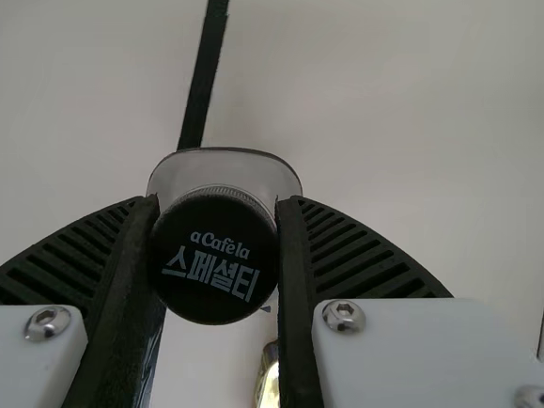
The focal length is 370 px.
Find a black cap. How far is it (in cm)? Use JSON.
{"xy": [215, 248], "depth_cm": 9.8}
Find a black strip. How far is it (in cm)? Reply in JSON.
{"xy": [217, 10], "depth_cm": 31.3}
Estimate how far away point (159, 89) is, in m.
0.310
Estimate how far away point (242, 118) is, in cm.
30.8
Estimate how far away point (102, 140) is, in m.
0.309
